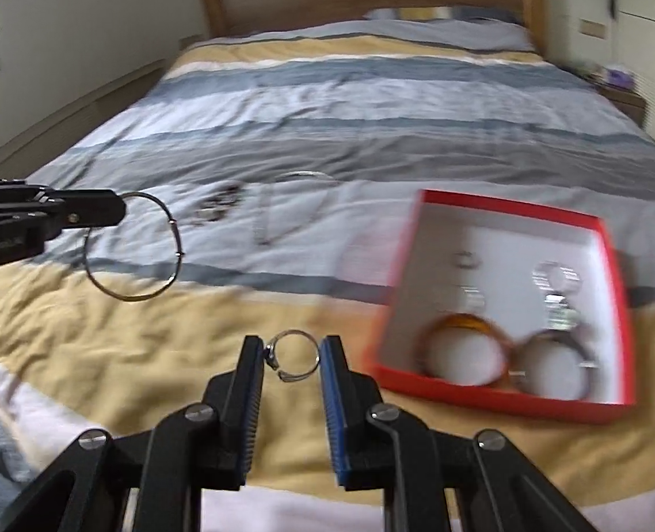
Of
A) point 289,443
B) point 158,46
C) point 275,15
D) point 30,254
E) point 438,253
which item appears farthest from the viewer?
point 158,46

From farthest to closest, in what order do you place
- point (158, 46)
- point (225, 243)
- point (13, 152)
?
point (158, 46), point (13, 152), point (225, 243)

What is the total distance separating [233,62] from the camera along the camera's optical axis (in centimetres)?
129.1

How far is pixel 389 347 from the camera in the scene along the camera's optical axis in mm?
270

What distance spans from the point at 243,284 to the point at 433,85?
742 millimetres

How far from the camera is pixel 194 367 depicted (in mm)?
268

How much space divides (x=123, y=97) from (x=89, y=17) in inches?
22.08

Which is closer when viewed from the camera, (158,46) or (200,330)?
(200,330)

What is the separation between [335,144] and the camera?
22.11 inches

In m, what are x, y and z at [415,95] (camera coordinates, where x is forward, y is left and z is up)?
(0.736, -0.211, 0.391)

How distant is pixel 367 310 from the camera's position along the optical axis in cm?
29.9

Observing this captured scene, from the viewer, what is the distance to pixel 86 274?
378 mm

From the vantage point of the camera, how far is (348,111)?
0.690 m

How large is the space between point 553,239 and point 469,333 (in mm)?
158

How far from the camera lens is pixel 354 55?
1154 millimetres

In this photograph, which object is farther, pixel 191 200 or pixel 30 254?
pixel 191 200

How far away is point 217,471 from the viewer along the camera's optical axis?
0.204 ft

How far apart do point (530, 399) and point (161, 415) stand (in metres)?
0.264

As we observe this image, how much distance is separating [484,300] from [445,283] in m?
0.040

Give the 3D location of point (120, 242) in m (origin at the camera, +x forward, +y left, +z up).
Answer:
(0.422, 0.281, 0.031)

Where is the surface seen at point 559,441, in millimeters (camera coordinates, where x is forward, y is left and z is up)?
(186, -166, -123)

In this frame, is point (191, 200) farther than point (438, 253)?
Yes

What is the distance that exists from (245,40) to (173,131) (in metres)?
0.982
